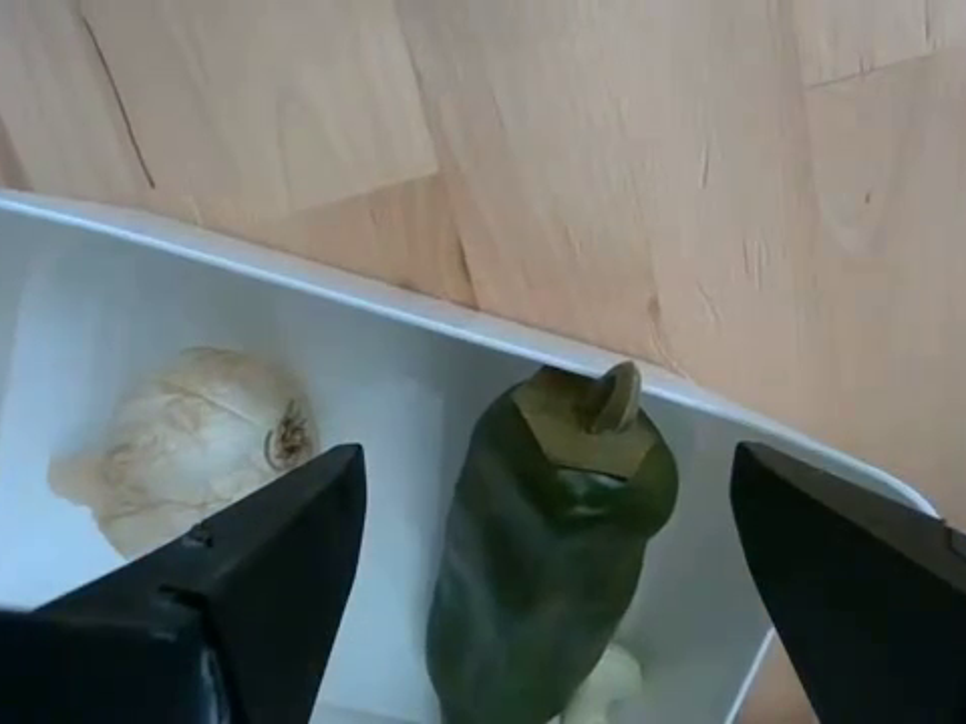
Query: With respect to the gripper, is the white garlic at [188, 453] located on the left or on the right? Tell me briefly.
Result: For the white garlic at [188, 453], it's left.
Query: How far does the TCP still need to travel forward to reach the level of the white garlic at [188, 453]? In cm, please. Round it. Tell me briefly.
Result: Something like 1cm.
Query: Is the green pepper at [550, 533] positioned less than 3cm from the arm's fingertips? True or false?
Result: true
